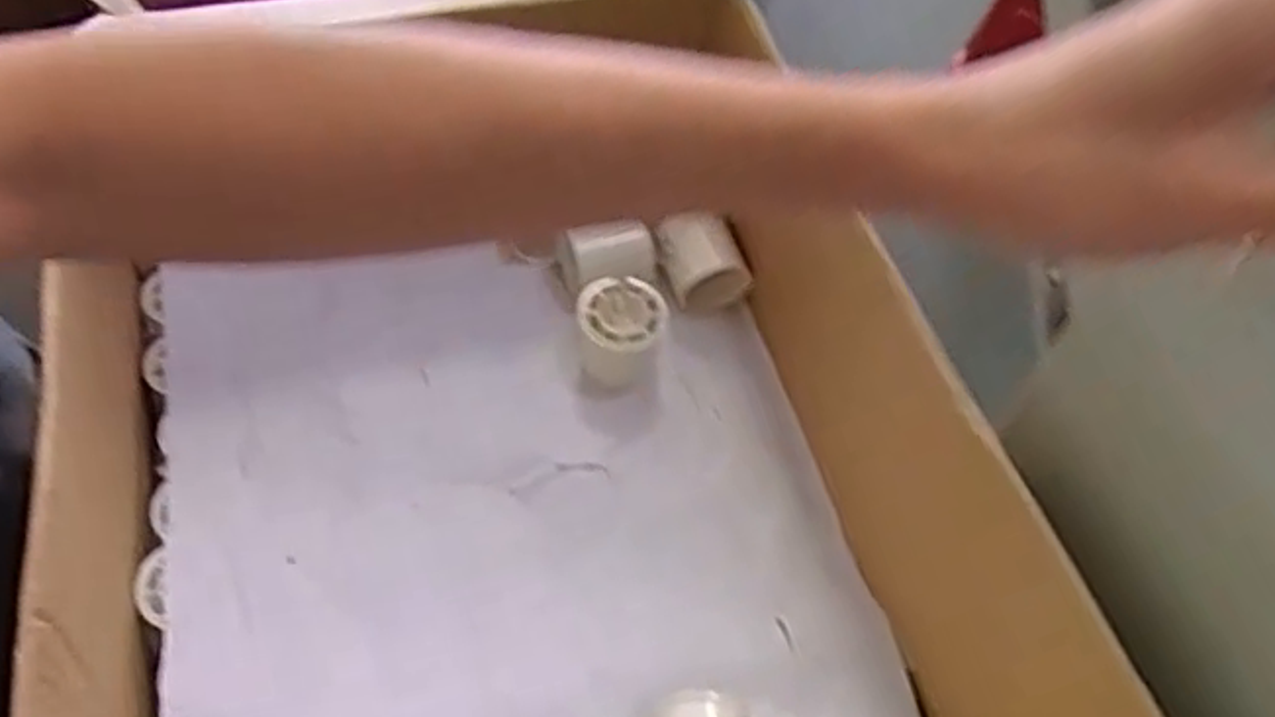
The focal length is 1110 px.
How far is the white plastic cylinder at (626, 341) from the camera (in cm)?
72.4
